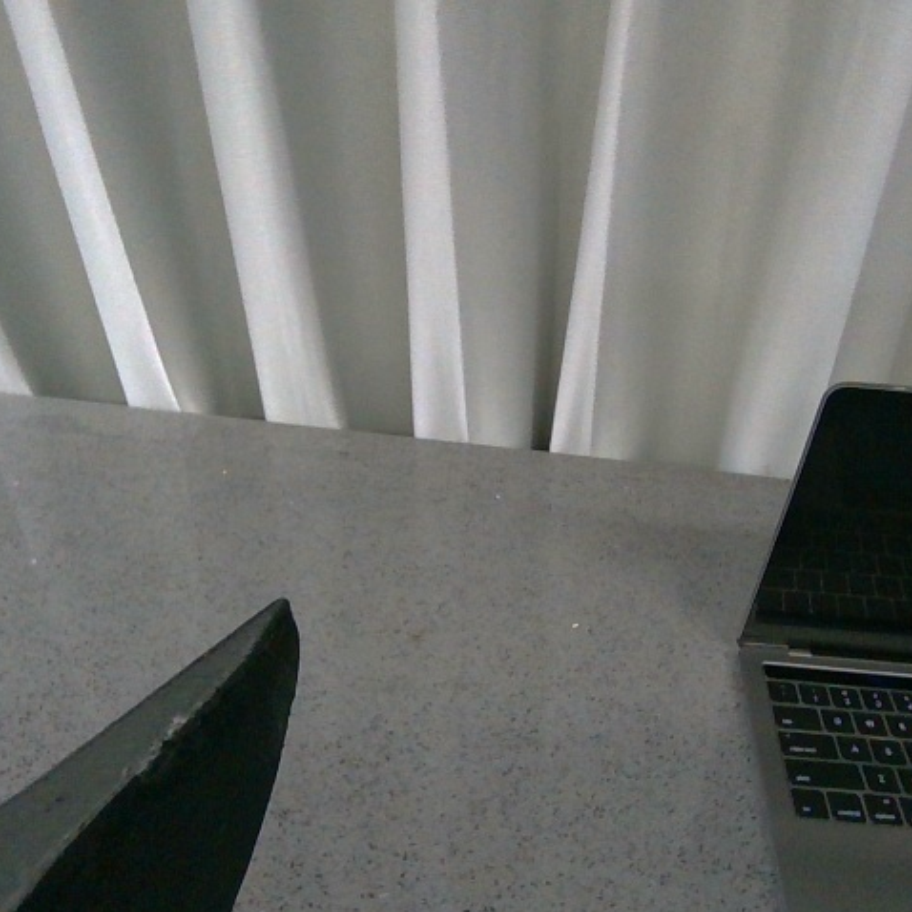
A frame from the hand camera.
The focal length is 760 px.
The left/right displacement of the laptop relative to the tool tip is 17 centimetres right.
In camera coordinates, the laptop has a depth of 43 centimetres.
